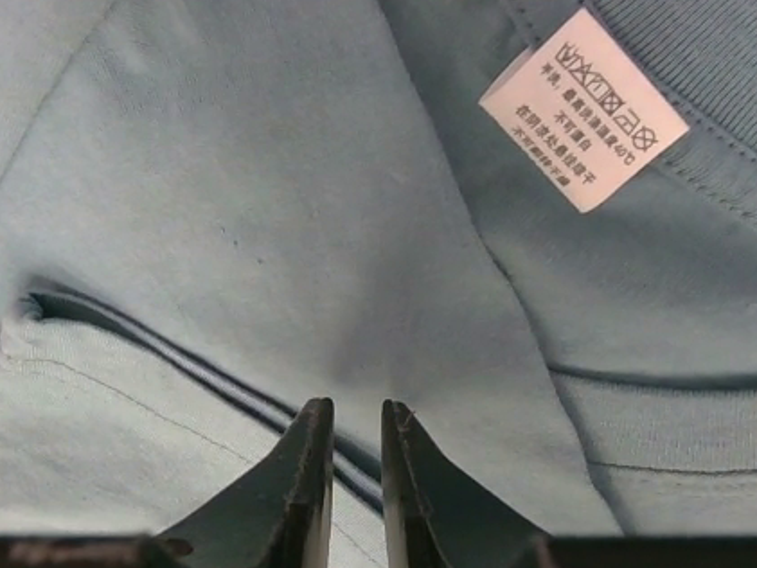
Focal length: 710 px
Sweeping your eyes across from the left edge, would the white label at 574,101 be seen after or before the midpoint?
Answer: after
Which half of the photo should I crop off to keep the white label at 574,101, right or left?
Answer: left
